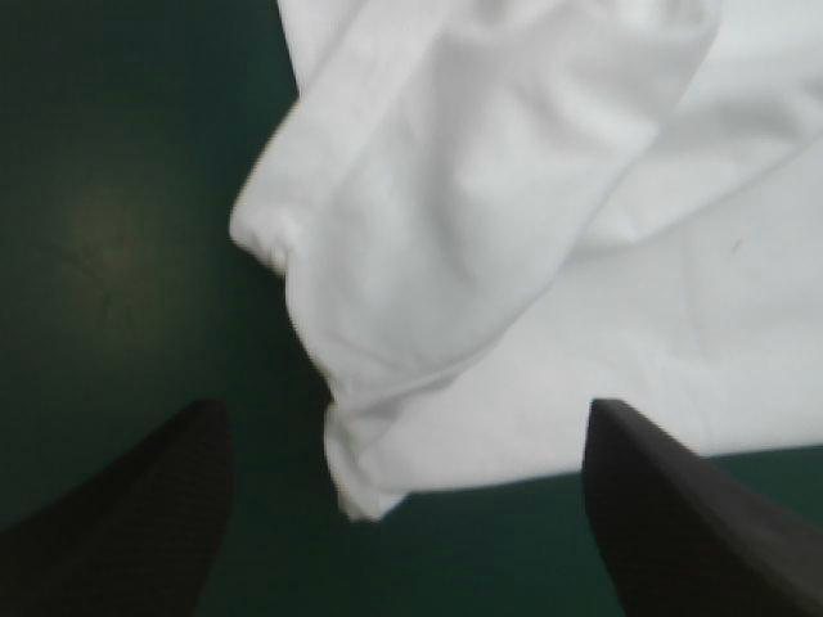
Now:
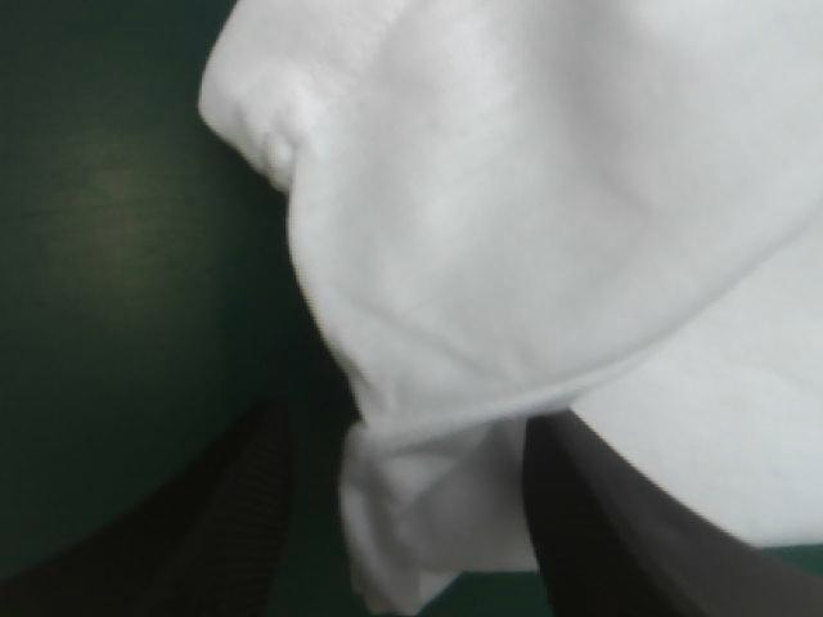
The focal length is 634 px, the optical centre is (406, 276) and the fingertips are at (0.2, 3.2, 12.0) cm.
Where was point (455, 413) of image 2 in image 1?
[383, 392]
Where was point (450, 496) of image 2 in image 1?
[390, 441]
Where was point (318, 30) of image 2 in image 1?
[296, 188]
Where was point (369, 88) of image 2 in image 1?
[327, 219]
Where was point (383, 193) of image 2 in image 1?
[339, 275]
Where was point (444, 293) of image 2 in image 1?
[375, 328]
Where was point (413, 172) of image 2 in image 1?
[354, 263]
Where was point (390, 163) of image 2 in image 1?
[341, 258]
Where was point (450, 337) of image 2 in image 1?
[379, 351]
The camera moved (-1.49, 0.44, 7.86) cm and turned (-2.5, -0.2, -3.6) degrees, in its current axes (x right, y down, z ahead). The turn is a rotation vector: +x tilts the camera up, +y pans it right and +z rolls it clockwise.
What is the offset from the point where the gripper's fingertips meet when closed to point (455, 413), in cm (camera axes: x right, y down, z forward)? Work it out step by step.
In image 1: (383, 392)
Lens distortion: small
Corrected for the turn = (383, 392) rotated by (2.5, 0.2, 3.6) degrees = (379, 362)
Parallax in x = 379 - 455 = -76 px
Pixels from centre = 379 - 406 = -27 px
Depth = (focal length × move right - pixels from centre × move ahead) / parallax = (634 × (-1.49) - (-27) × 7.86) / (-76) = (-944.66 - (-212.22)) / (-76) = -732.44 / (-76) = 9.6 cm
Right of the camera = (x - centre x) × depth / focal length = (455 - 406) × 9.6 / 634 = 0.7 cm
Down from the camera = (y - centre y) × depth / focal length = (413 - 276) × 9.6 / 634 = 2.1 cm
Offset = (right, down, depth) - fingertips = (0.7, 2.1, 9.6) - (0.2, 3.2, 12.0) = (0.5, -1.1, -2.4) cm
Would the fingertips close on that exact spot? no
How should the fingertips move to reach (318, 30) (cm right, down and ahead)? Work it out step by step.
In image 1: (296, 188)
Lens distortion: small
Corrected for the turn = (296, 188) rotated by (2.5, 0.2, 3.6) degrees = (304, 153)
Parallax in y = 153 - 30 = 123 px
Pixels from centre = 153 - 276 = -123 px
Depth = (focal length × move down - pixels from centre × move ahead) / parallax = (634 × 0.44 - (-123) × 7.86) / 123 = (278.96 - (-966.78)) / 123 = 1245.74 / 123 = 10.1 cm
Right of the camera = (x - centre x) × depth / focal length = (318 - 406) × 10.1 / 634 = -1.4 cm
Down from the camera = (y - centre y) × depth / focal length = (30 - 276) × 10.1 / 634 = -3.9 cm
Offset = (right, down, depth) - fingertips = (-1.4, -3.9, 10.1) - (0.2, 3.2, 12.0) = (-1.6, -7.1, -1.9) cm
Would the fingertips close on that exact spot? no
